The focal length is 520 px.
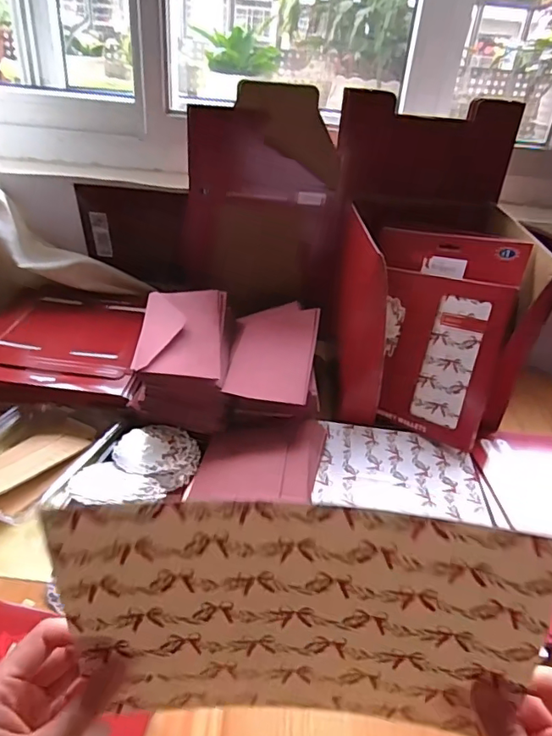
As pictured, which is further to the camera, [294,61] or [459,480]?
[294,61]

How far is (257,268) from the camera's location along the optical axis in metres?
0.83

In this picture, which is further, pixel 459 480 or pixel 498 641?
pixel 459 480

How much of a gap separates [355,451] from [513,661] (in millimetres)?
317

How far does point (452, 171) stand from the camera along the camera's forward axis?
2.294 feet

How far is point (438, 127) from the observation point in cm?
67.1

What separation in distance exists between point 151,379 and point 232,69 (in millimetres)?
856

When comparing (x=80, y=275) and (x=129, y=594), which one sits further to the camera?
(x=80, y=275)

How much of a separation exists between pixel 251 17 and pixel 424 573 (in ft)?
4.20

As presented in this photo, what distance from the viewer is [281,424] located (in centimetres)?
60.9

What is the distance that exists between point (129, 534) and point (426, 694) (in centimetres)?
20.4

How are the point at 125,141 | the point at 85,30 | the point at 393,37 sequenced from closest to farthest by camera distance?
the point at 125,141, the point at 393,37, the point at 85,30

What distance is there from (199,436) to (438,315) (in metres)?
0.31

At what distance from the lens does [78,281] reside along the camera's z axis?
0.74m

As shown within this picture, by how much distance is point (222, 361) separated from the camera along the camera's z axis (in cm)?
60.9

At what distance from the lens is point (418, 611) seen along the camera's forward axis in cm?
28.1

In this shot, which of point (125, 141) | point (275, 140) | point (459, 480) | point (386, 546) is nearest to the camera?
point (386, 546)

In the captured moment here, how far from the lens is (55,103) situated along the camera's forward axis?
0.76 m

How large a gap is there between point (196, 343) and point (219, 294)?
108mm

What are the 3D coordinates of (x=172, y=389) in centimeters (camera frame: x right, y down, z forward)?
(-11.6, 2.4, 58.0)

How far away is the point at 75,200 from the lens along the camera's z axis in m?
0.77

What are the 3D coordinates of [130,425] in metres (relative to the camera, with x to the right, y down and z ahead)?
(-0.167, 0.067, 0.596)

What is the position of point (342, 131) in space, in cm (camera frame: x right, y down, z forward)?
(8.8, -31.3, 68.8)
